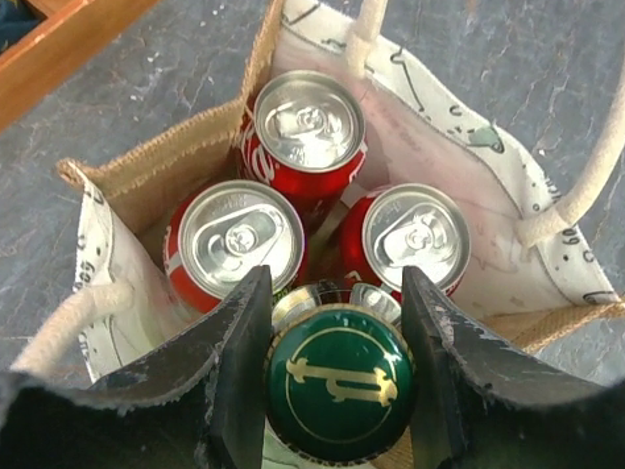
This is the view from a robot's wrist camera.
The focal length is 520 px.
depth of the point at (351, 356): 10.2 cm.
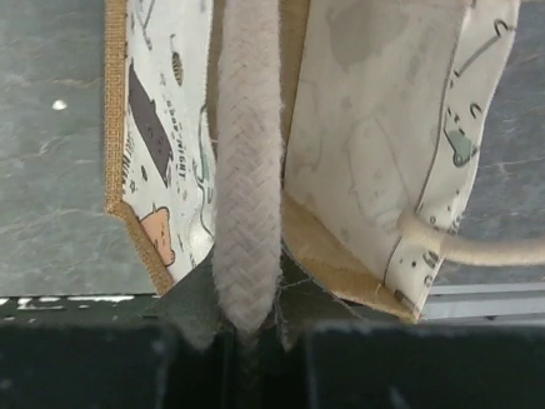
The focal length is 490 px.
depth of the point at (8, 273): 34.9 cm.
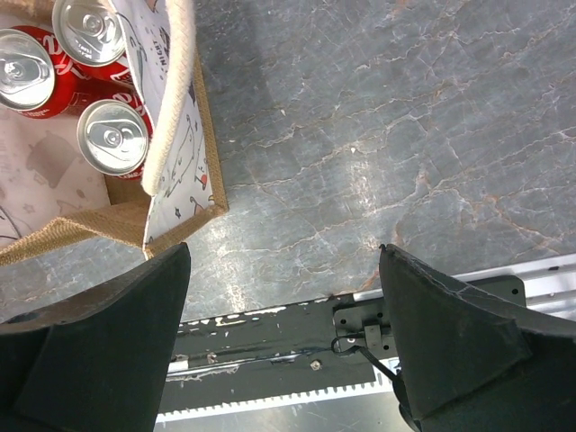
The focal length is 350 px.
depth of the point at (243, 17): 33.3 cm.
